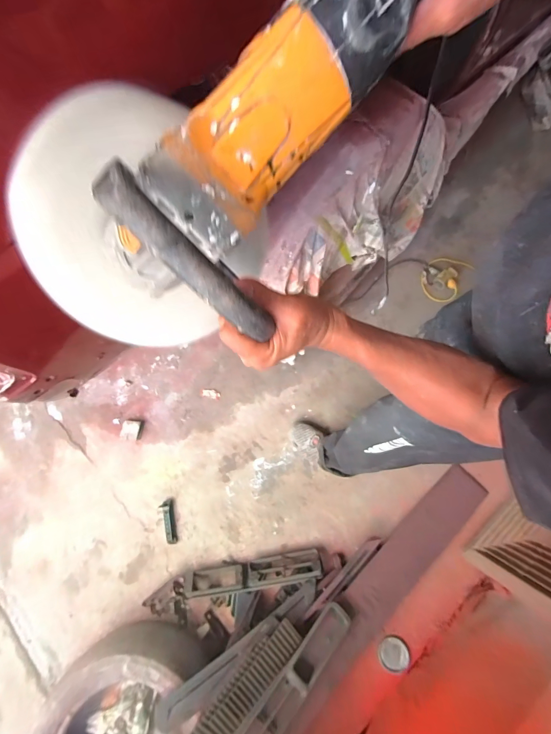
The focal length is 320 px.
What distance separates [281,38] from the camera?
213mm

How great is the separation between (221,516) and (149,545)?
258 millimetres

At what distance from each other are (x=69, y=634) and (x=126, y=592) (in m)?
0.189

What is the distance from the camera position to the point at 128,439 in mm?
1182

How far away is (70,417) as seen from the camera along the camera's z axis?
1.203 meters

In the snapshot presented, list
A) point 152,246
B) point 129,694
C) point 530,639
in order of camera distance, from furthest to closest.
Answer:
point 129,694 > point 530,639 > point 152,246

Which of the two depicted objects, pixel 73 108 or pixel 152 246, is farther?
pixel 73 108

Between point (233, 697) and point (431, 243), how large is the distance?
1686 mm

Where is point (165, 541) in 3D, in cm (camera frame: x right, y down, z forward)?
(-38.1, 59.9, 110.4)

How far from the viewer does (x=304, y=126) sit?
236 mm

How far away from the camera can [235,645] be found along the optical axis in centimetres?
90.6

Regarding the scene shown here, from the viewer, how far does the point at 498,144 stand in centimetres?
149.3

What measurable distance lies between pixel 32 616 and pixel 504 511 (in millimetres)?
1559

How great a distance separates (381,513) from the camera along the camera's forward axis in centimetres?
113.7

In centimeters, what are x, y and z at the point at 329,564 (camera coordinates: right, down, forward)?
(17.5, 64.6, 106.9)

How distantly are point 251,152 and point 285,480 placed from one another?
109.6cm

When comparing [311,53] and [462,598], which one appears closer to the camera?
[311,53]

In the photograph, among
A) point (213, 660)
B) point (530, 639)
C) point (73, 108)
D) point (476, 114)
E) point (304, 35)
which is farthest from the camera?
point (476, 114)

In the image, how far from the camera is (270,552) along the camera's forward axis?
108.4cm

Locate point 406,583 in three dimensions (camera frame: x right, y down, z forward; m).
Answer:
(0.412, 0.689, 1.041)

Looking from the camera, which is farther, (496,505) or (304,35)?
(496,505)

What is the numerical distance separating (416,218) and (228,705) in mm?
1469

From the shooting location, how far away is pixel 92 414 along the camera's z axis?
1.216 metres
